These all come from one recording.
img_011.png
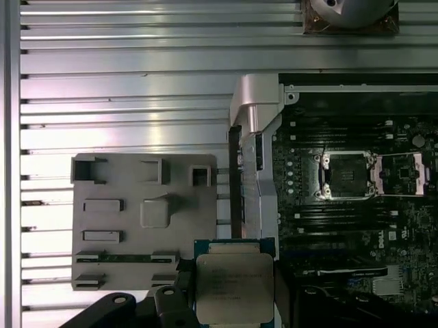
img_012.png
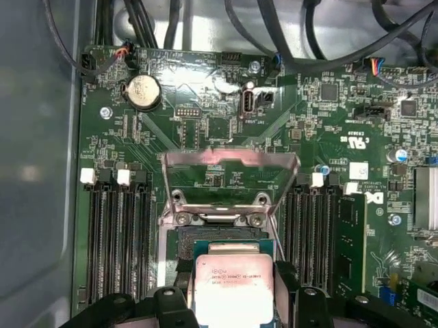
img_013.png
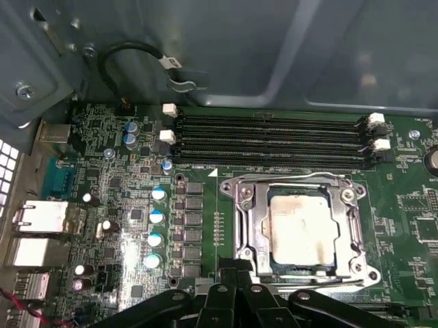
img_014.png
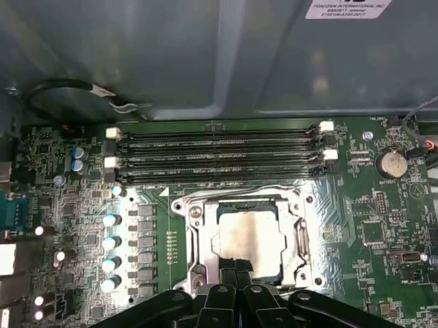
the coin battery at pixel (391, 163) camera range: 20.0 centimeters
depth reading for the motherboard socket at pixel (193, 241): 18.3 centimeters
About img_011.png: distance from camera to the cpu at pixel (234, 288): 14.8 centimeters
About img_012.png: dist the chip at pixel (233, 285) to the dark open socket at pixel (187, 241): 4.0 centimeters
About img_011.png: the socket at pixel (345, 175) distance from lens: 41.2 centimeters
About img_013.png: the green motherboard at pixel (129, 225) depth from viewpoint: 17.5 centimeters
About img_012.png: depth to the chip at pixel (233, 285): 14.7 centimeters
